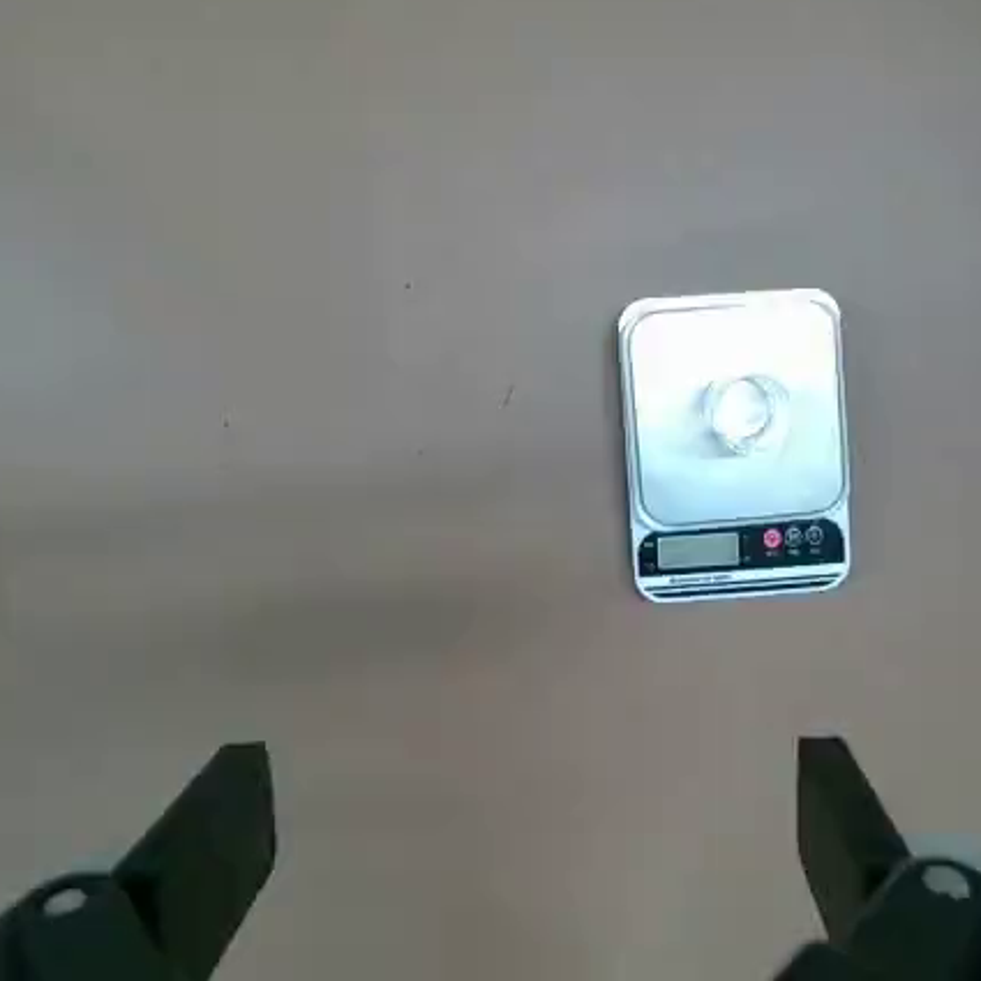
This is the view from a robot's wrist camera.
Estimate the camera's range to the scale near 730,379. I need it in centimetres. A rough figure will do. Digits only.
58
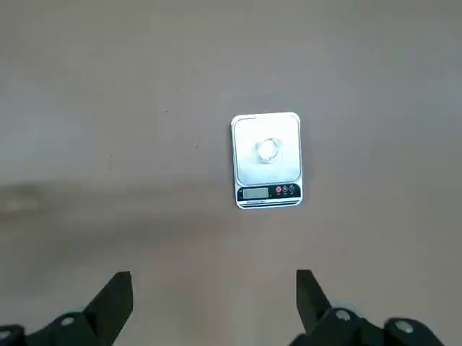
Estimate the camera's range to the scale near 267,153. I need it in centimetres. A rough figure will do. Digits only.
59
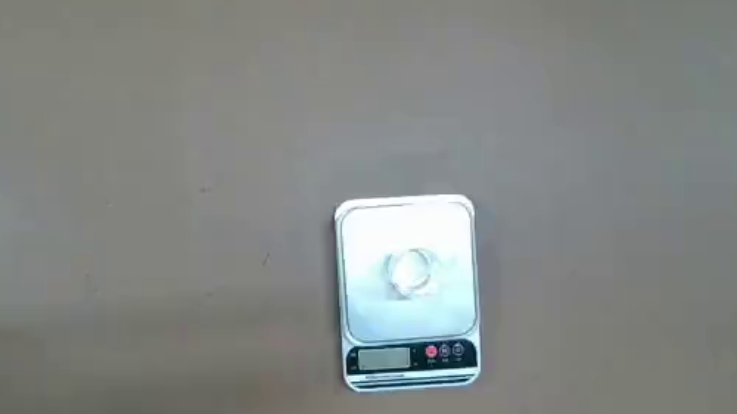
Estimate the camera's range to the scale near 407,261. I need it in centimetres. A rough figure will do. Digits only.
59
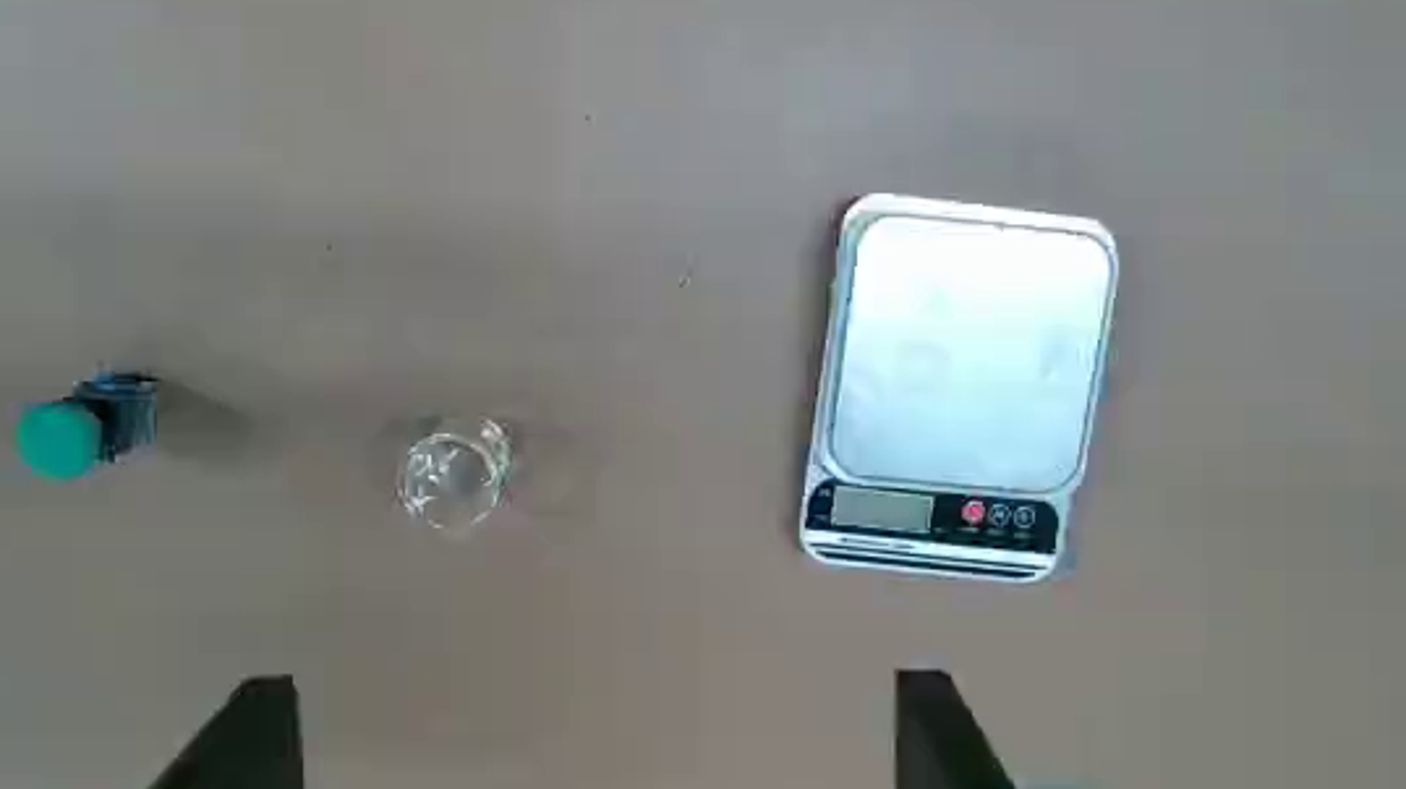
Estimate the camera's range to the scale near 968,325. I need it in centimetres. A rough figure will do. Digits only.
52
